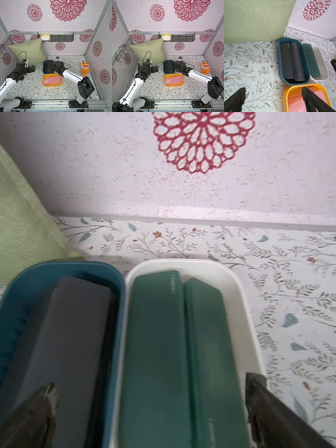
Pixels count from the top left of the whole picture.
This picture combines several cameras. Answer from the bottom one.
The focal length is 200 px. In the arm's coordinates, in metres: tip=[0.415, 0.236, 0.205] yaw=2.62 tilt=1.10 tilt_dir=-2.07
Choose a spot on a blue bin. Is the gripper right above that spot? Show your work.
Blue bin: pixel (1, 322)
Going straight down, the gripper lands at: (156, 418)
Offset right in the image: about -0.210 m
Offset up in the image: about 0.100 m
Image right, in the arm's axes = (cos(yaw), sin(yaw)) = (cos(2.62), sin(2.62)) = (-0.867, 0.498)
Image up, in the arm's axes = (-sin(yaw), cos(yaw)) = (-0.498, -0.867)
Move = offset right * image right + offset up * image up = -0.210 * (-0.867, 0.498) + 0.100 * (-0.498, -0.867) = (0.132, -0.191) m
Goal = tip + move = (0.415, 0.236) + (0.132, -0.191) = (0.547, 0.045) m
Length of the move = sqrt(0.132^2 + (-0.191)^2) = 0.232 m
Lined up (within 0.02 m)? 0.232 >= 0.02, so no
